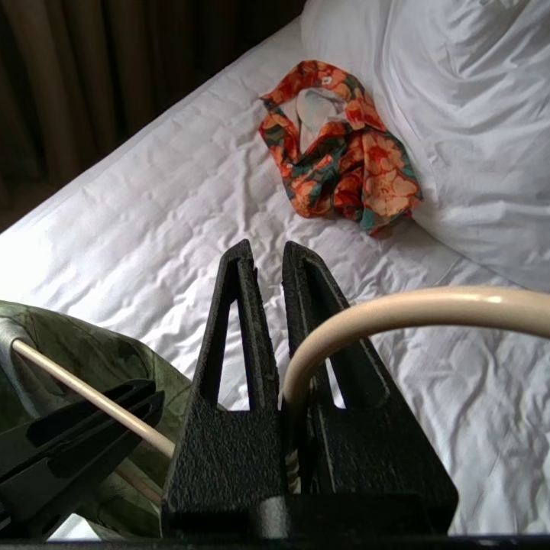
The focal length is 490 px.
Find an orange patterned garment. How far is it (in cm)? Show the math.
Position in the image: (348, 174)
Opposite edges: (282, 179), (382, 124)
Size in pixels = sqrt((382 - 282)^2 + (179 - 124)^2) = 114 px
Physical size ≈ 22.4 cm
Depth = focal length * physical size / size in pixels = 490 * 22.4 / 114 = 96.3 cm
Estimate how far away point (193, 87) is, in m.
2.028
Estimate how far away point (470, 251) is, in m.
0.921
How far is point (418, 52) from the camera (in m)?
0.904
